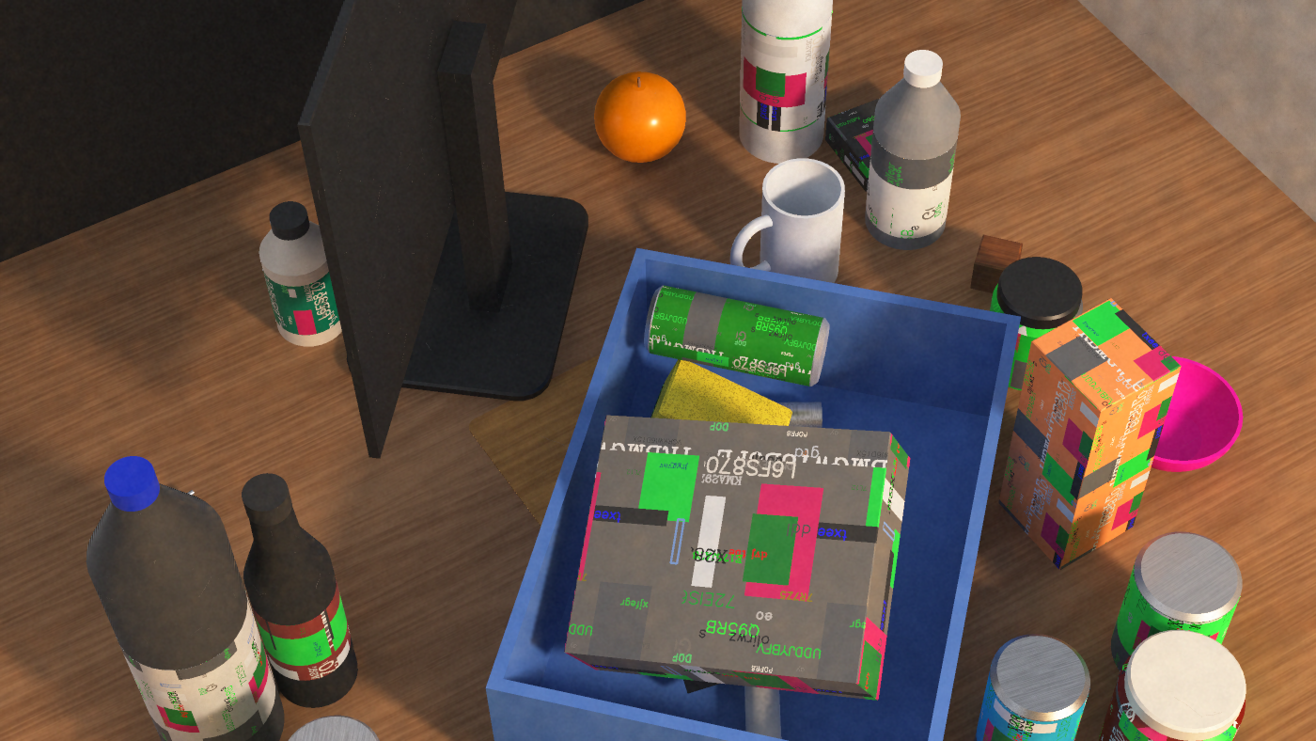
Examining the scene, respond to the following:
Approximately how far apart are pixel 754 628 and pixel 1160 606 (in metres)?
0.284

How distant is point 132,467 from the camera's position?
1.236 m

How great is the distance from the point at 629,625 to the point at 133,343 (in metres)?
0.555

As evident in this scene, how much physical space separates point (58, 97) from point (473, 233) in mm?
363

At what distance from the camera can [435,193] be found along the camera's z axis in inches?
60.43

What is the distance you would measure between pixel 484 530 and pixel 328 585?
0.208 meters

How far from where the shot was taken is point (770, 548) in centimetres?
137.1

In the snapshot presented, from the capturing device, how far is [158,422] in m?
1.647

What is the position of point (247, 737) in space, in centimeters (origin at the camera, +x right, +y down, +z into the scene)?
(-28.6, 25.5, 142.3)

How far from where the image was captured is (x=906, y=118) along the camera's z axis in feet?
5.389

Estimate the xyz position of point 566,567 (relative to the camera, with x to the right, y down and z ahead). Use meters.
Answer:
(-0.067, 0.145, 1.503)

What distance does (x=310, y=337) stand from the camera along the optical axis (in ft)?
5.524

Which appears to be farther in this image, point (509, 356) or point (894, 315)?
point (509, 356)

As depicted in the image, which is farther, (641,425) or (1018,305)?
(1018,305)

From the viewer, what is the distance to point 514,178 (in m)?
1.808

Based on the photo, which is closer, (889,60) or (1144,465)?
(1144,465)

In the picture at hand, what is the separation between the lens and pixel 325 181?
1.241 metres
